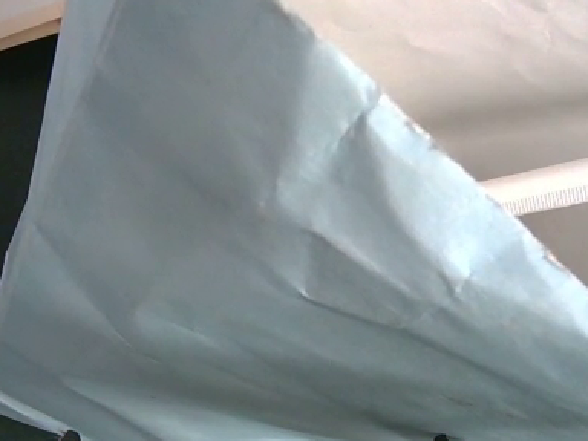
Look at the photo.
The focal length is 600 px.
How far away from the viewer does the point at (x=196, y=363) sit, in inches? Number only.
4.1
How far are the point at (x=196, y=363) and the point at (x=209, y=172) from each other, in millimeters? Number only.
55
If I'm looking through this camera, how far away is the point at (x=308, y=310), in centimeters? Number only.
7.1
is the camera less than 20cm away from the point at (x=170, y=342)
yes
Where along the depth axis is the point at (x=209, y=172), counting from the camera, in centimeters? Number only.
6.1
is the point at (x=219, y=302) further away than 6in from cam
no
